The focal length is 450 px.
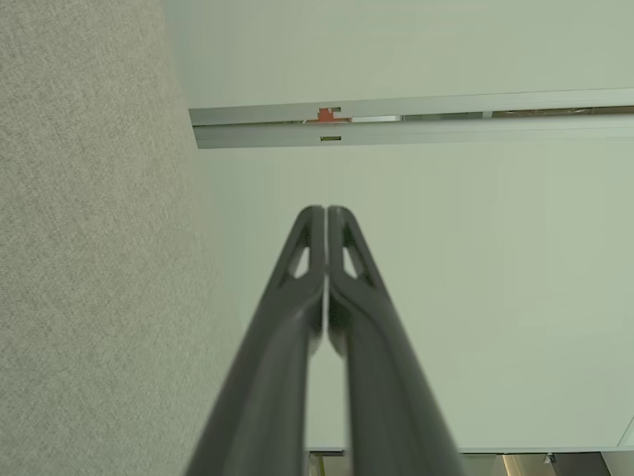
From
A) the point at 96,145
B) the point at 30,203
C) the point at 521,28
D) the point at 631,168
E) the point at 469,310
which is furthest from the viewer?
the point at 469,310

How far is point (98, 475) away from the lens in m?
0.256

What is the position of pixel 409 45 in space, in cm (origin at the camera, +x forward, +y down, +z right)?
(63.5, -28.4, 13.8)

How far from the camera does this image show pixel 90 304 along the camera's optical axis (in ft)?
0.799

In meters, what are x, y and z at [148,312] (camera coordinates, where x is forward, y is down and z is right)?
(0.312, 0.051, -0.116)

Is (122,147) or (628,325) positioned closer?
(122,147)

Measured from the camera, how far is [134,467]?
0.972 ft

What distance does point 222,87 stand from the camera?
0.691 metres

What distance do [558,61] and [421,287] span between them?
47.6 cm

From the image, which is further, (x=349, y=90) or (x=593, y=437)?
(x=593, y=437)

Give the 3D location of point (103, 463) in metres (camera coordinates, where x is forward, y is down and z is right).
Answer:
(0.261, 0.128, -0.121)

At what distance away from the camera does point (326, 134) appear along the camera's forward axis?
73.4 cm

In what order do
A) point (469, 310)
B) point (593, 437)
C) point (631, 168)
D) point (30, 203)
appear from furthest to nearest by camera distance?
point (593, 437) → point (469, 310) → point (631, 168) → point (30, 203)

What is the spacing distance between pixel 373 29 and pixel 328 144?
19.5 centimetres

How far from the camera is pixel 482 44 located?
0.625 metres

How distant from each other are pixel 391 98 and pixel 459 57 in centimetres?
11.4

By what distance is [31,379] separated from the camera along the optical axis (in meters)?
0.202

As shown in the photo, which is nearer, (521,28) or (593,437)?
(521,28)

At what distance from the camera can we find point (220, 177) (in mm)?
787

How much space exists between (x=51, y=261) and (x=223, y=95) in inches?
21.43

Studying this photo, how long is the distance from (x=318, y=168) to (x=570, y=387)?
0.809m

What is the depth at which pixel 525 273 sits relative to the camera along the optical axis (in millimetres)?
875

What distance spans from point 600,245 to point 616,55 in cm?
35.7
